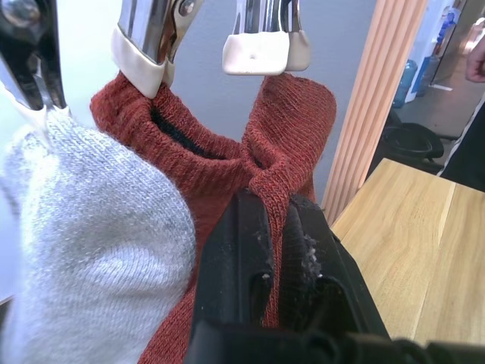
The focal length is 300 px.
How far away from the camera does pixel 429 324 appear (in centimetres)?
26.8

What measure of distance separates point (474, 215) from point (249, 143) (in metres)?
0.420

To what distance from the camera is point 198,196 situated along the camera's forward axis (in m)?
0.092

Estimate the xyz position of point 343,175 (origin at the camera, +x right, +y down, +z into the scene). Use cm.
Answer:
(16.9, -0.8, 47.7)

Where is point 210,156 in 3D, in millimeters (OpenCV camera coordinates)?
(-9, -8, 101)

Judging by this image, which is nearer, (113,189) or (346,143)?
(113,189)

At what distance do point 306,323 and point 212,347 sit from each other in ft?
0.083

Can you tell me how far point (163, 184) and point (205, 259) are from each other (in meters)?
0.031

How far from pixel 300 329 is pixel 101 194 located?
0.063 m

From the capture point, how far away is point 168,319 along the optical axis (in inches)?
3.64

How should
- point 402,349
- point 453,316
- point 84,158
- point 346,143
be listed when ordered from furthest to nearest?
1. point 346,143
2. point 453,316
3. point 84,158
4. point 402,349

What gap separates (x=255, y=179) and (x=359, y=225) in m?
0.337

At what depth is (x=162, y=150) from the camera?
0.295ft

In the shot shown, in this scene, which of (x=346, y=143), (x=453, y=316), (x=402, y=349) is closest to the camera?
(x=402, y=349)

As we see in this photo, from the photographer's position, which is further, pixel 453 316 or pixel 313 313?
pixel 453 316

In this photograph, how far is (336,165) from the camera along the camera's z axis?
1.597 ft

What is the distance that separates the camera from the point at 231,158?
10.3 cm

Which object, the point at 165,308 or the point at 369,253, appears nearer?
the point at 165,308

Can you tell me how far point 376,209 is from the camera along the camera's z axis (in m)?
0.402

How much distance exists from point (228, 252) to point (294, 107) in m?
0.060

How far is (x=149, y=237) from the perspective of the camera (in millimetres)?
89

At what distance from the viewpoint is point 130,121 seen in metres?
0.087

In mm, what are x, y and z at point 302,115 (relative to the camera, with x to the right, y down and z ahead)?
(22, -22, 103)
